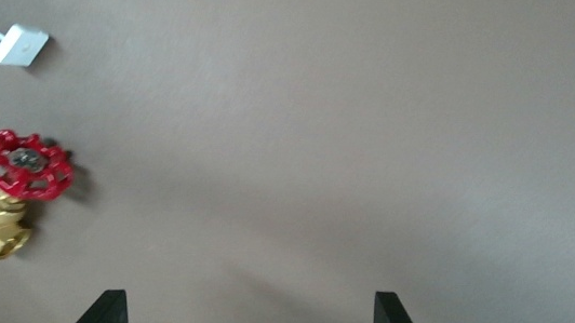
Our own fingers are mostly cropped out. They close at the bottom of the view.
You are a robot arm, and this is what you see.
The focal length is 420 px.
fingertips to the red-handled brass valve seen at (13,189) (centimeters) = 15
